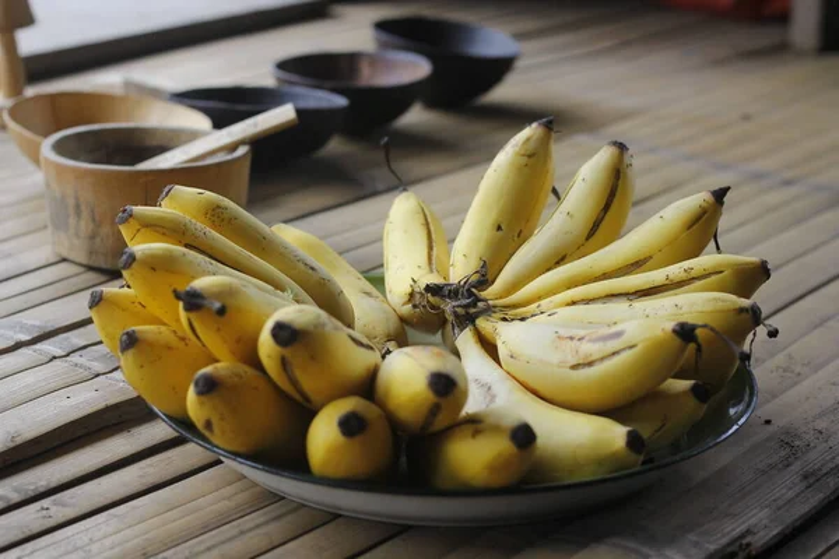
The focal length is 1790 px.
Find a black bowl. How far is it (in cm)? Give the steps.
Pixel: (264, 98)
Opposite edges: (169, 98), (340, 127)
Size in the image = sqrt((340 - 169)^2 + (127 - 98)^2) = 173 px
Real size: about 12.3 cm
Distance = focal length * real size / size in the image = 1790 * 12.3 / 173 = 127.3 cm
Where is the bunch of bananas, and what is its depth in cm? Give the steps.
Pixel: (498, 315)
Opposite edges: (101, 337), (761, 320)
Size in the image = sqrt((761 - 101)^2 + (337 - 320)^2) = 660 px
Real size: about 27.9 cm
Distance = focal length * real size / size in the image = 1790 * 27.9 / 660 = 75.7 cm
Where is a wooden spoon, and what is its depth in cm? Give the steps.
Pixel: (225, 137)
Opposite edges: (140, 168), (295, 112)
Size in the image = sqrt((295 - 140)^2 + (168 - 112)^2) = 165 px
Real size: about 10.2 cm
Distance = focal length * real size / size in the image = 1790 * 10.2 / 165 = 110.7 cm
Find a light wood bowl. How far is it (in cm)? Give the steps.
Pixel: (119, 183)
Opposite edges: (46, 203), (248, 147)
Size in the image = sqrt((248 - 46)^2 + (203 - 147)^2) = 210 px
Real size: about 12.3 cm
Distance = focal length * real size / size in the image = 1790 * 12.3 / 210 = 104.8 cm
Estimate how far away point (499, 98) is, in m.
1.56
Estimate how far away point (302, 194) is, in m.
1.23
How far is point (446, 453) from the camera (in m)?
0.73
